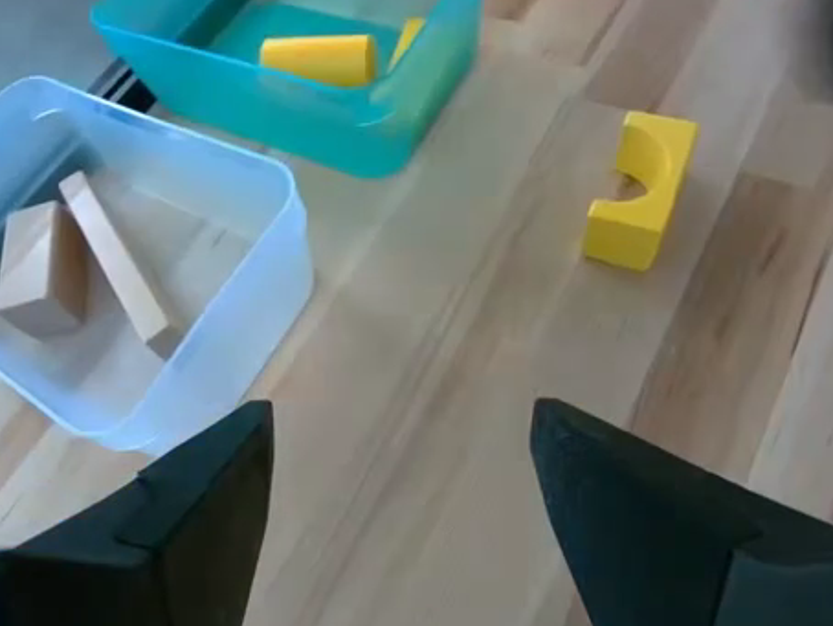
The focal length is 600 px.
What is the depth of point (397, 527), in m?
0.226
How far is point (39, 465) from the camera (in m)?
0.271
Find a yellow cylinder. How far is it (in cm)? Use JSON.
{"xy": [334, 61], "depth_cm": 31.9}
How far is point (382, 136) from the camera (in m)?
0.274
